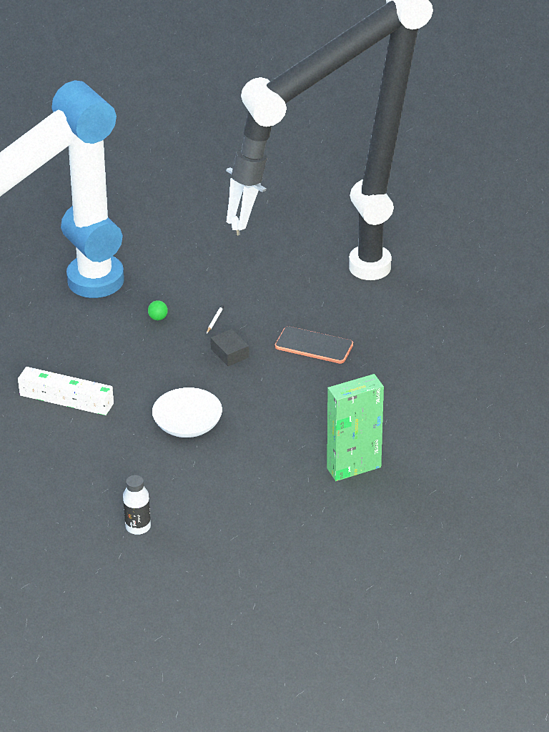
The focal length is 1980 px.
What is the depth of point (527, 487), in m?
3.584
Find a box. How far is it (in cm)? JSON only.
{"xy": [66, 390], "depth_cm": 374.1}
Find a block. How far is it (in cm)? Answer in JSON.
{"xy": [229, 347], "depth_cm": 385.1}
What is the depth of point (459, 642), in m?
3.299
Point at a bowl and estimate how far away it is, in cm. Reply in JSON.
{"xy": [186, 412], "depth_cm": 374.5}
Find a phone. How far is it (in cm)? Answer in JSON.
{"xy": [314, 344], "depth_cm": 388.8}
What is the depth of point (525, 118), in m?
4.518
